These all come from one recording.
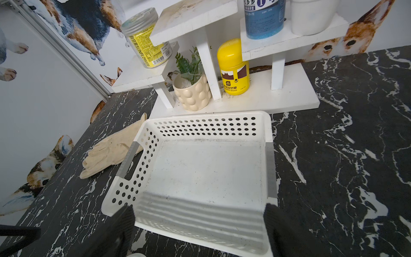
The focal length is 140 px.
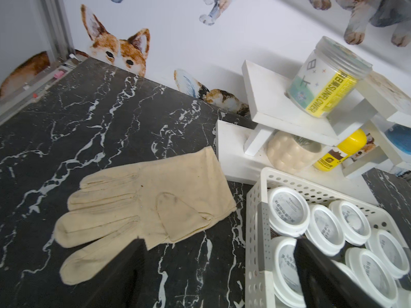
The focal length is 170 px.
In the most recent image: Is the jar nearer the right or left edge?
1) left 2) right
2
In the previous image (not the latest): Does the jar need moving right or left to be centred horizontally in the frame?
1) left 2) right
2
